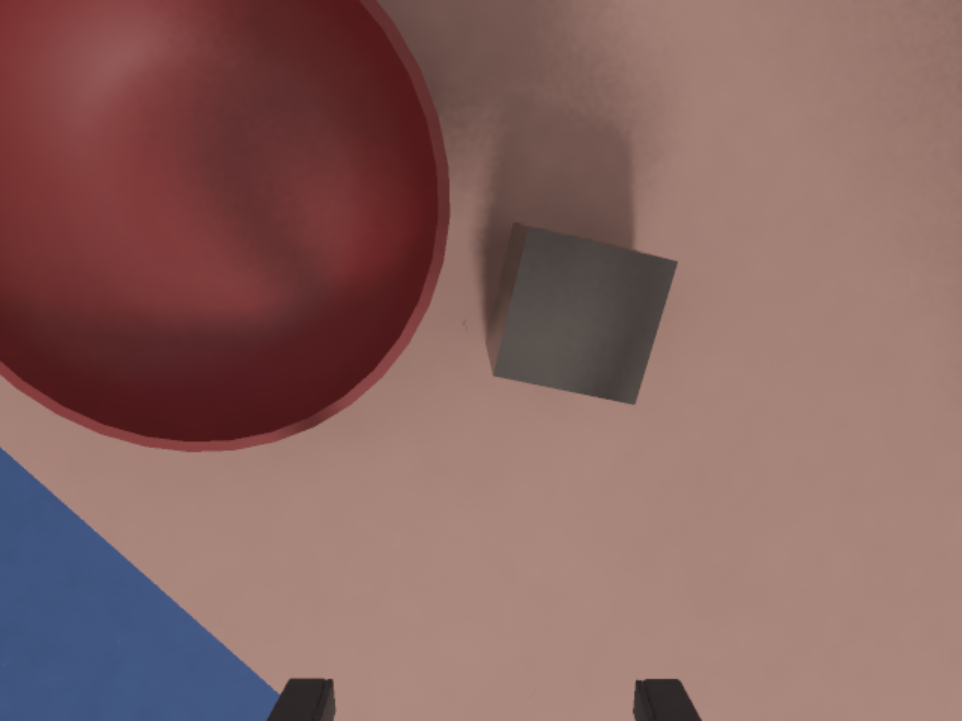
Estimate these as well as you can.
Measured only along the gripper's pointing direction, how far away from the fingertips is the bowl seen at (212, 212) in cm? Roughly is fine.
Answer: 8
fingertips—the cube seen at (576, 313) distance in cm? Roughly is fine.
Answer: 9
Find the depth of the spot at pixel (209, 508). [cm] Roughly is fine.
Answer: 22
Given the gripper's current pointing direction, how far ahead of the fingertips is the spot at pixel (414, 371) in cm? Roughly is fine.
Answer: 9
Forward distance along the gripper's axis, fingertips to the spot at pixel (744, 317) in cm? Roughly is fine.
Answer: 9
How far vertically does the bowl seen at (212, 212) sit from the gripper's forward line, in the gripper's own frame in cm? Roughly is fine. Count up as positive.
Answer: 10
In the wrist-mounted camera's picture, how far above or below the tool's aim does the spot at pixel (414, 371) appear in cm? Roughly is fine. Count up as positive.
Answer: 5
